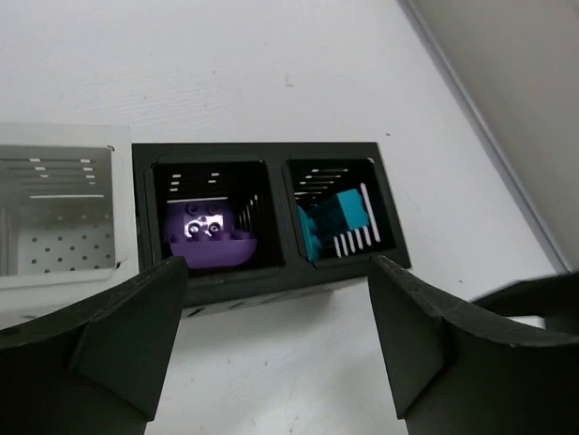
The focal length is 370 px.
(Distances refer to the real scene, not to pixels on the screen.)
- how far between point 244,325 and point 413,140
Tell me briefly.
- Looks like 33.9 cm.
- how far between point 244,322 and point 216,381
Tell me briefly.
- Looks like 5.6 cm.
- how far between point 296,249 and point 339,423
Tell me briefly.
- Looks like 20.8 cm.
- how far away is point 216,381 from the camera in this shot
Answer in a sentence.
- It's about 32.2 cm away.
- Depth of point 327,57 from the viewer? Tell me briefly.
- Roughly 49.7 cm from the viewpoint.
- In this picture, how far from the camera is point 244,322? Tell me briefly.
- Approximately 34.6 cm.
